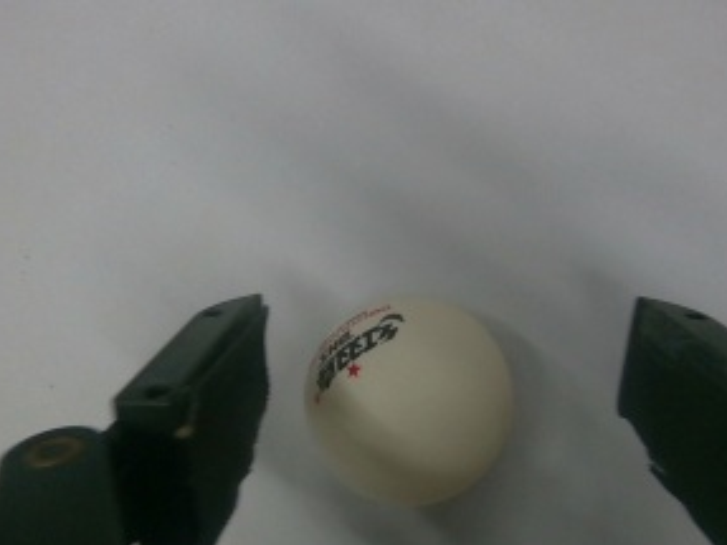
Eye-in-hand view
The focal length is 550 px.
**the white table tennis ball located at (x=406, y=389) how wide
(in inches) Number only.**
1.4

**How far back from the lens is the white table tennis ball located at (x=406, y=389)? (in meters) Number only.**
0.091

